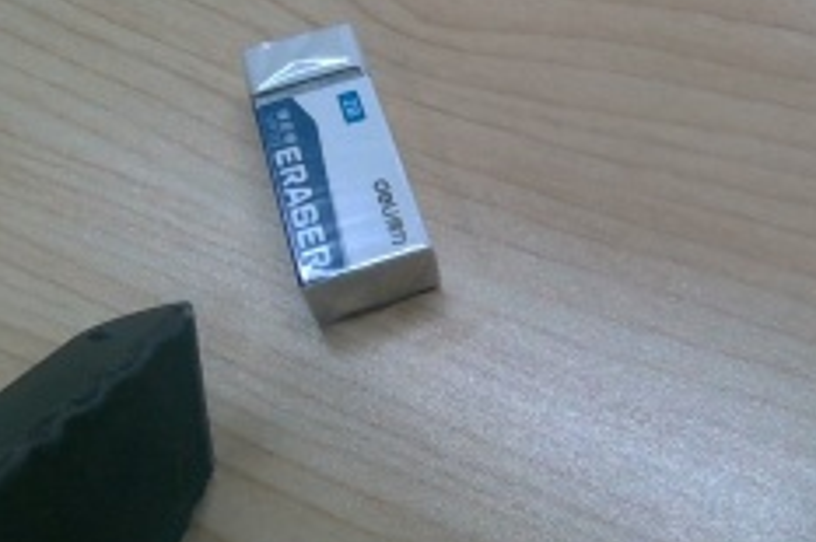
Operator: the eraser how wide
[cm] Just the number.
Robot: 1.7
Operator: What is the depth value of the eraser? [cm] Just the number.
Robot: 10.2
